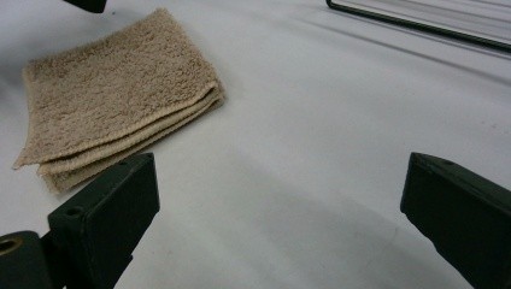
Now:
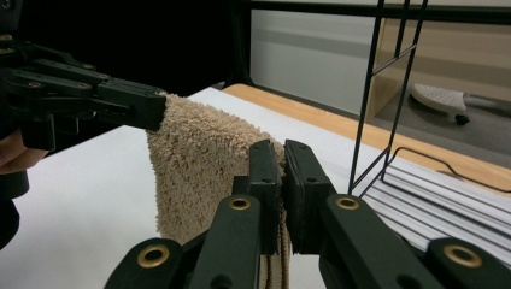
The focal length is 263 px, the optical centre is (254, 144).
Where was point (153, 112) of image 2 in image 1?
moved
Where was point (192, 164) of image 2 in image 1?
moved
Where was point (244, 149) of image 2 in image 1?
moved
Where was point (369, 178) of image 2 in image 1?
out of view
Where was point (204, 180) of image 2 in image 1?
moved
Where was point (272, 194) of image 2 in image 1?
on the gripper
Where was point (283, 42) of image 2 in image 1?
out of view
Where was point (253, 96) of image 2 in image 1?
out of view
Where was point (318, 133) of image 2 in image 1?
out of view
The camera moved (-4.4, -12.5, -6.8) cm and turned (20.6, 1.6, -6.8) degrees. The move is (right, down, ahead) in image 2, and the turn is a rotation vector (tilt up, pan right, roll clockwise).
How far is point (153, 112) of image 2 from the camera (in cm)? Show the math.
Match in image 1: it moved, so can't triangulate
Depth by eye ≈ 16.7 cm
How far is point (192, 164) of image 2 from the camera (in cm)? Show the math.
Match in image 1: it moved, so can't triangulate
Depth by eye ≈ 15.5 cm
